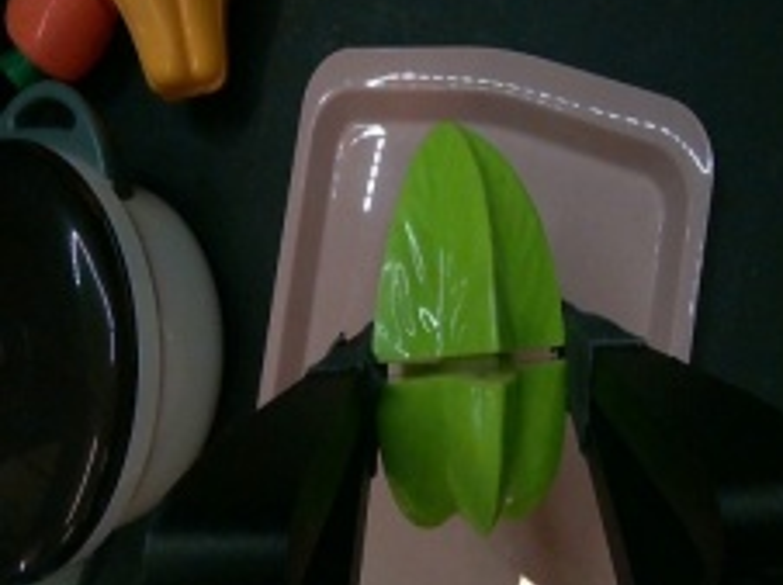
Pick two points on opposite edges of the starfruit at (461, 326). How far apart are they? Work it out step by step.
True size ≈ 4.3 cm
Endpoints: (371, 333), (561, 320)
Apparent size = √((561 - 371)² + (333 - 320)²) = 190 px
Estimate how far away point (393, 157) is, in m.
0.213
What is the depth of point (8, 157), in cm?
18.6
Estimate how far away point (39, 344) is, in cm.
17.7
